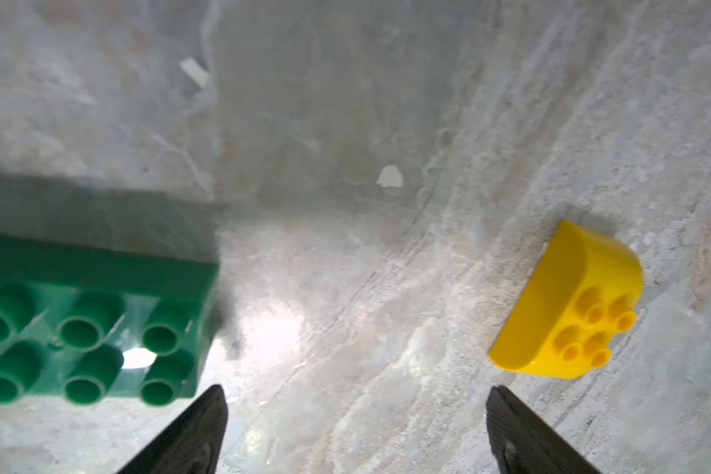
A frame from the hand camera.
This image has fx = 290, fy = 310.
Measured against the claw, the green brick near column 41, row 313 lies left.
